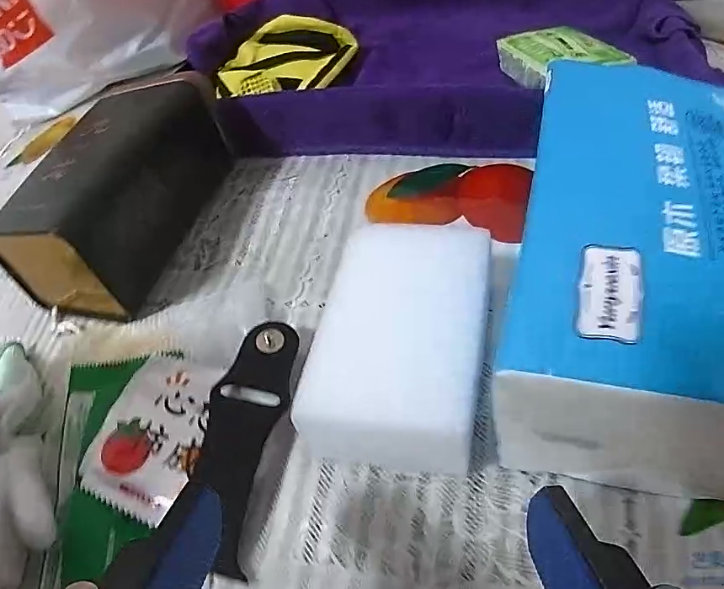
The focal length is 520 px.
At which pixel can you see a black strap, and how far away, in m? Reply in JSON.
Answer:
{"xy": [246, 432], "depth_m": 0.166}

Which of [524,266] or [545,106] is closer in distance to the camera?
[524,266]

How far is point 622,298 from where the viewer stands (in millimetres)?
110

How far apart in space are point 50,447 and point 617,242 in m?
0.22

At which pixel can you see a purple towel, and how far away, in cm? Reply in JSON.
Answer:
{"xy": [428, 61], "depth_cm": 31.9}

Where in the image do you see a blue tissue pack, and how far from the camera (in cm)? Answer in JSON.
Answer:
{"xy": [666, 257], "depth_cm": 11.4}

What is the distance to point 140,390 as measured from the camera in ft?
0.60

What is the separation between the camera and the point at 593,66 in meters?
0.18

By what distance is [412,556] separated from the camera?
0.14 meters

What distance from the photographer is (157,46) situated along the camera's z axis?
0.41 meters

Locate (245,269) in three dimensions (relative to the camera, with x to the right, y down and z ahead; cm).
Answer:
(-5.2, -1.2, 22.9)

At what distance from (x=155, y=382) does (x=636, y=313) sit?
165 millimetres

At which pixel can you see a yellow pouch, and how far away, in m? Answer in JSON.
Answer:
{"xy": [285, 55], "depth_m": 0.307}

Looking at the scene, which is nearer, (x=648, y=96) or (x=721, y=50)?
(x=648, y=96)

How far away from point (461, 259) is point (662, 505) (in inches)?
3.96

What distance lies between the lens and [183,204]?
0.25 meters

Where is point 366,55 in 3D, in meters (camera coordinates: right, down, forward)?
(0.003, -0.169, 0.339)

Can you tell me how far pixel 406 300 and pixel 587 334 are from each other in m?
0.06

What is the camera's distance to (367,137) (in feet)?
0.84

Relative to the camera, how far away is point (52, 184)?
0.20m

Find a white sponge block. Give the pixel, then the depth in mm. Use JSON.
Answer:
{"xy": [395, 350], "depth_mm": 148}

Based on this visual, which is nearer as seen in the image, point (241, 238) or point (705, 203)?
point (705, 203)

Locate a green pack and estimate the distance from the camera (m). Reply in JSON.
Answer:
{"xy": [560, 48], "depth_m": 0.250}
